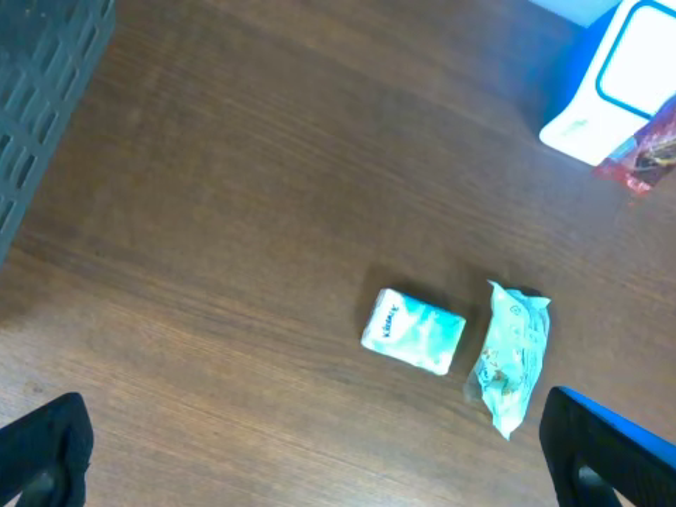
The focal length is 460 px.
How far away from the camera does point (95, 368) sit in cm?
36.4

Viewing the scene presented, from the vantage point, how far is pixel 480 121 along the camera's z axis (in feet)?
1.495

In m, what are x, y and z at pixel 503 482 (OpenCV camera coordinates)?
(0.150, 0.208, 0.417)

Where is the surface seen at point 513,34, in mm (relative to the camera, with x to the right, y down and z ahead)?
(179, -225, 474)

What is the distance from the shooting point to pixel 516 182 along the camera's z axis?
455mm

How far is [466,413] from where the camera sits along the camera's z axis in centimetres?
41.8

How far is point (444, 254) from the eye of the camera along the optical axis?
0.433 m

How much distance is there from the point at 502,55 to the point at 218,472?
0.475 metres

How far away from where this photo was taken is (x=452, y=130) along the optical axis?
449 mm

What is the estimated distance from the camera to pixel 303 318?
1.315ft

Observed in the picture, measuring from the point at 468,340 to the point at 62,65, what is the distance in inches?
15.83

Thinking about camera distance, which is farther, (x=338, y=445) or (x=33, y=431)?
(x=338, y=445)

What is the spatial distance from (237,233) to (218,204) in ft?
0.097

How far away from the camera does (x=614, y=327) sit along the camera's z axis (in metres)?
0.456

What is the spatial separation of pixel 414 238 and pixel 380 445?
0.187m

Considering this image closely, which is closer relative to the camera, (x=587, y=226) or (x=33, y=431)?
(x=33, y=431)

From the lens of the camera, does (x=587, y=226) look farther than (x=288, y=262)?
Yes

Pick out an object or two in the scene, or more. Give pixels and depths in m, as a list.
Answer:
- scanner (614, 85): 0.404 m
- small teal pack (416, 331): 0.386 m
